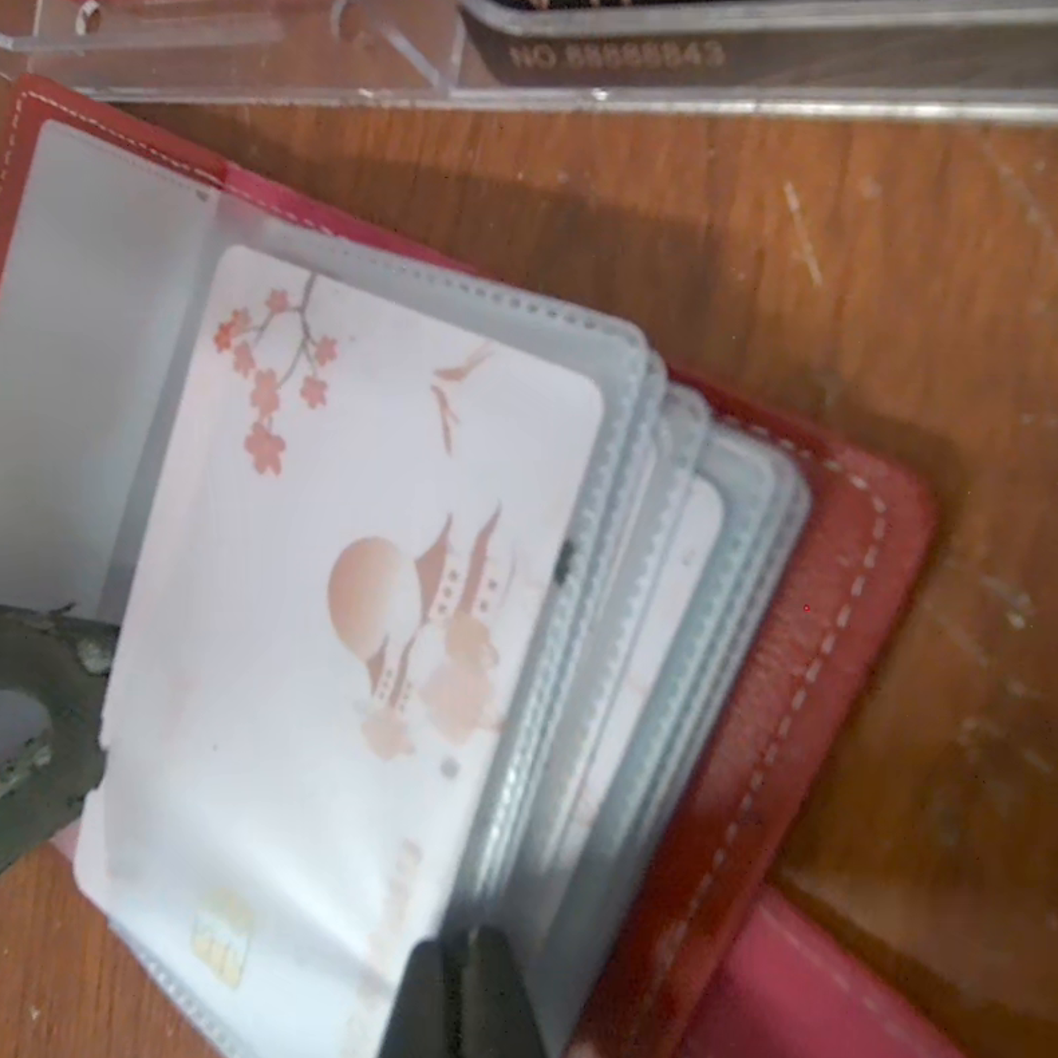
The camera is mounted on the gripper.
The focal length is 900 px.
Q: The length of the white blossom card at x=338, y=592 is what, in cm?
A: About 8.6 cm.
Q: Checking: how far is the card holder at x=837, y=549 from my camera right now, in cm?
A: About 8.7 cm.
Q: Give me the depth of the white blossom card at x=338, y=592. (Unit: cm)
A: About 10.0 cm.
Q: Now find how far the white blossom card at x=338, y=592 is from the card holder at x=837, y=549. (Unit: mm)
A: About 52 mm.
